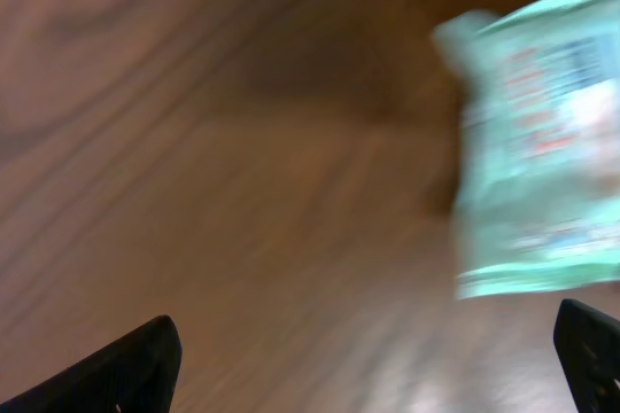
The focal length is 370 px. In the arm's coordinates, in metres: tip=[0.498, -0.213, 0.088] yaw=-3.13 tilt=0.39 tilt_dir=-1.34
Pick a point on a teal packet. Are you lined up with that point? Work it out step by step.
Teal packet: at (602, 137)
Where the gripper would land: (374, 266)
Offset right in the image ≈ 0.097 m
Offset up in the image ≈ 0.061 m
Image right, in the arm's axes = (cos(yaw), sin(yaw)) = (cos(-3.13), sin(-3.13)) = (-1.000, -0.012)
Image up, in the arm's axes = (-sin(yaw), cos(yaw)) = (0.012, -1.000)
Move = offset right · image right + offset up · image up = 0.097 · (-1.000, -0.012) + 0.061 · (0.012, -1.000) = (-0.096, -0.062) m
Target = tip + move = (0.498, -0.213) + (-0.096, -0.062) = (0.402, -0.275) m
Length of the move = √((-0.096)² + (-0.062)²) = 0.114 m
Lined up (within 0.02 m)? 0.114 ≥ 0.02, so no
